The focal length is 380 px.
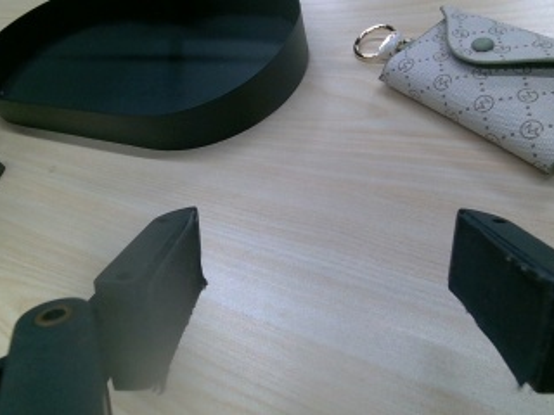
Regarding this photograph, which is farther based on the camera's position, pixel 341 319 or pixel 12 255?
pixel 12 255

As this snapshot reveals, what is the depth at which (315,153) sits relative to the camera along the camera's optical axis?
20.8cm

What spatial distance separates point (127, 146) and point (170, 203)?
2.68 inches

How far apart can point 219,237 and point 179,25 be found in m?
0.229

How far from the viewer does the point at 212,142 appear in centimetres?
23.3

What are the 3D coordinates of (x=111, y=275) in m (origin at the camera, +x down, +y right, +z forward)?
(0.012, -0.030, 0.069)

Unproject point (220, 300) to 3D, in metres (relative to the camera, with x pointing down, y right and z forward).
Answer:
(0.042, -0.025, 0.172)

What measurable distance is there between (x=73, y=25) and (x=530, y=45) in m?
0.395

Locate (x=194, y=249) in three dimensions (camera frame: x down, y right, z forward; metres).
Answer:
(0.011, -0.021, 0.097)

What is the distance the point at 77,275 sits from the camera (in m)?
0.201

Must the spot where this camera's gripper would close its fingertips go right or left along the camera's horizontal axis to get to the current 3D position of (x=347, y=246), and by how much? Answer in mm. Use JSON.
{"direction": "right", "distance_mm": 19}

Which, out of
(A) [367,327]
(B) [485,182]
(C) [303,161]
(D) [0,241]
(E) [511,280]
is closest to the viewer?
(E) [511,280]

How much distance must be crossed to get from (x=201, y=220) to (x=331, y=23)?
181 mm

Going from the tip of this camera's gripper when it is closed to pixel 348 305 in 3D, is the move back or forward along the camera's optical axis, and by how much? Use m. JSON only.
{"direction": "forward", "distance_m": 0.043}

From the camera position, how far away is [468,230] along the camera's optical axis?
0.088 m

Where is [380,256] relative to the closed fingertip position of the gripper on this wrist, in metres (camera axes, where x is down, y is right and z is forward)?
(0.015, 0.032, 0.052)

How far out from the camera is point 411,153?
19.1cm

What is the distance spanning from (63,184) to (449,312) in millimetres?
237

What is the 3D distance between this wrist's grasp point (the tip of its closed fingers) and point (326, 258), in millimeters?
61

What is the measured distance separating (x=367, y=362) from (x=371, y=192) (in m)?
0.079

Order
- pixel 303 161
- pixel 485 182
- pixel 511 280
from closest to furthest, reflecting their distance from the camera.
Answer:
pixel 511 280
pixel 485 182
pixel 303 161

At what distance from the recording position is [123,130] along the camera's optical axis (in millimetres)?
239

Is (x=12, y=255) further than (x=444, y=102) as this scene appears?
Yes

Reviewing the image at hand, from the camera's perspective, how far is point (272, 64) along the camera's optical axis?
217mm

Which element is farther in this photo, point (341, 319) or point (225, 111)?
point (225, 111)

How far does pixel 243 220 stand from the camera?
0.636ft

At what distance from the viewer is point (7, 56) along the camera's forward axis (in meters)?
0.353
